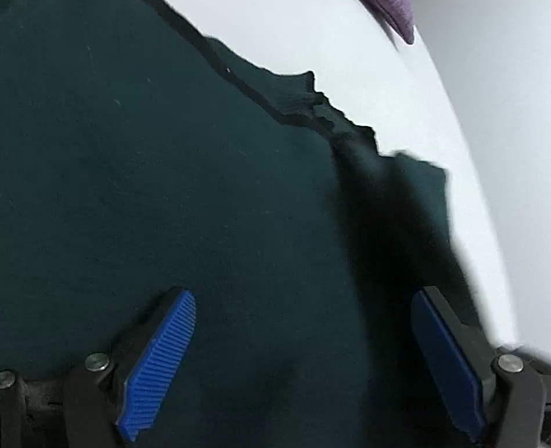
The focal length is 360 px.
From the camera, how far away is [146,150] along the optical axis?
0.412 feet

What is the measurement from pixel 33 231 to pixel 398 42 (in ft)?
2.38

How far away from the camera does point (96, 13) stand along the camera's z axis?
12.0 centimetres

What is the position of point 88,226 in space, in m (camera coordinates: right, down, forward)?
(-0.061, 0.002, 0.105)

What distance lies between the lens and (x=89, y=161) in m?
0.11

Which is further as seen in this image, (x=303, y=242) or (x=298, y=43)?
(x=298, y=43)

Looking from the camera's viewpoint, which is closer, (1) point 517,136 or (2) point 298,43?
(2) point 298,43

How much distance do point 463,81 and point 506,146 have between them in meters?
0.43

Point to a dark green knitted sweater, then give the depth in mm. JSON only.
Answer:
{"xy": [99, 171], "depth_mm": 109}

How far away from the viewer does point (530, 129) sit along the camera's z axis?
1207 mm

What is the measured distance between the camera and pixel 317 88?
0.948 ft

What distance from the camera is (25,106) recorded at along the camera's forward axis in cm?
9.4

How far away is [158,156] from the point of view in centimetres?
13.0

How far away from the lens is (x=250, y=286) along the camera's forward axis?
150 mm

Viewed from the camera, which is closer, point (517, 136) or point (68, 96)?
point (68, 96)

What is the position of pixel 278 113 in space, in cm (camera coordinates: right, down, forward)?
(0.2, -6.8, 21.1)

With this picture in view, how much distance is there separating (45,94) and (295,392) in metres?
0.15

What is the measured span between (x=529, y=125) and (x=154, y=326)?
5.422 feet
